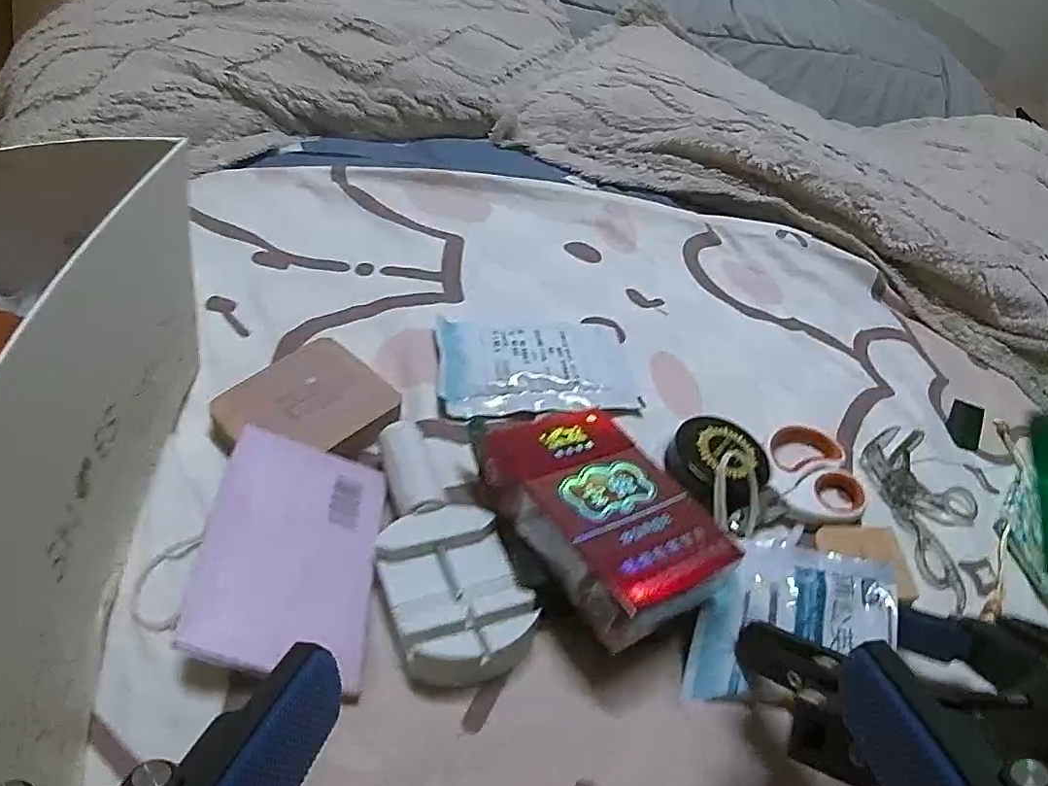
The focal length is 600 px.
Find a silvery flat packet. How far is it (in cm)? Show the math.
Pixel: (534, 370)
Opposite edges: (437, 370), (630, 366)
Span in the image = sqrt((630 - 437)^2 + (370 - 366)^2) = 193 px
Real span: about 9.9 cm
Distance from the camera = focal length * real span / span in the image = 600 * 9.9 / 193 = 30.8 cm
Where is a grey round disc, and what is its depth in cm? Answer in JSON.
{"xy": [452, 589], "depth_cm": 20.0}
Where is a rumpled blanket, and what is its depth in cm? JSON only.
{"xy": [787, 142], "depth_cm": 46.8}
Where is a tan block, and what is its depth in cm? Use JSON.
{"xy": [306, 399], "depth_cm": 24.1}
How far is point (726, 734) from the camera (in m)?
0.199
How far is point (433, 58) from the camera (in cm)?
45.9
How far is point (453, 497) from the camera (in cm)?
24.2
